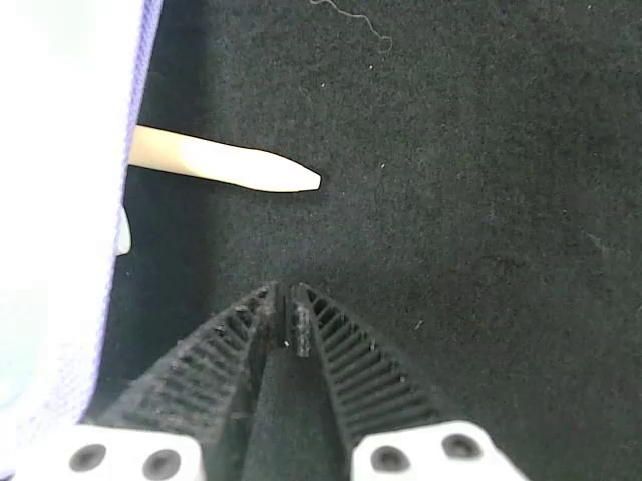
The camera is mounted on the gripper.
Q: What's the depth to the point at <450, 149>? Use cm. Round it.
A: 17 cm
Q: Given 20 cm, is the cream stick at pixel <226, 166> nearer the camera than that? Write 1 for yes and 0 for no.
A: 1
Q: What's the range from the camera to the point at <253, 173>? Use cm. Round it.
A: 15 cm
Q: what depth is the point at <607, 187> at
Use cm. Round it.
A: 18 cm
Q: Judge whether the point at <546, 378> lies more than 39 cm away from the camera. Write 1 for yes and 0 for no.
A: 0
